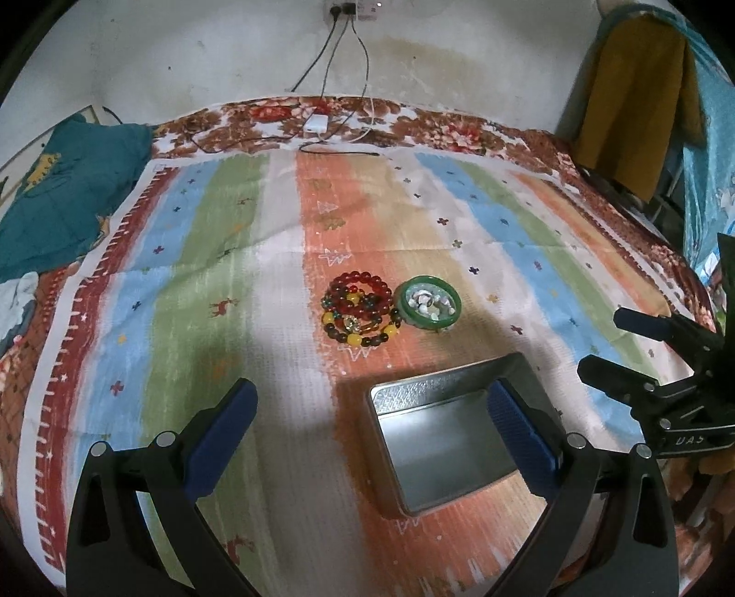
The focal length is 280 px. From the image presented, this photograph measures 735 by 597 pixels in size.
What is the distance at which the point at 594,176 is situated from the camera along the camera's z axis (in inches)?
35.12

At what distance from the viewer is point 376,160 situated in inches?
23.83

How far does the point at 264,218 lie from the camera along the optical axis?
39.9 centimetres

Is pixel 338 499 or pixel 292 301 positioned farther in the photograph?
pixel 292 301

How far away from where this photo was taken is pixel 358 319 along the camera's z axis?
29.9 cm

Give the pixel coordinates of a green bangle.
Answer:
(428, 303)

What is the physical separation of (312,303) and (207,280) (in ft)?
0.43

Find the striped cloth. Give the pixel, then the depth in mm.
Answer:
[184, 285], 287 mm

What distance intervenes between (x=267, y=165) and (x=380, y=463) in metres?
0.59

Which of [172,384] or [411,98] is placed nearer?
[172,384]

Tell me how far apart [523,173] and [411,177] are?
519 millimetres

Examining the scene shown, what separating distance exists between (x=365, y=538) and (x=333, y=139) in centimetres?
81.7

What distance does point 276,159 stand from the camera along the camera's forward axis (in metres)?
0.55

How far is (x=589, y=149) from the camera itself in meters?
0.84

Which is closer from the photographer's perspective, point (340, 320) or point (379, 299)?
point (340, 320)

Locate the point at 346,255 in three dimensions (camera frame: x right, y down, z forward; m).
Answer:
(-0.035, -0.064, 0.369)

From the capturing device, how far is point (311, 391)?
0.24 meters

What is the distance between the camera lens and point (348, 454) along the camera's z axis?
0.671ft

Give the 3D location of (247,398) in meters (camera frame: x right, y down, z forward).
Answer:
(-0.048, 0.037, 0.098)
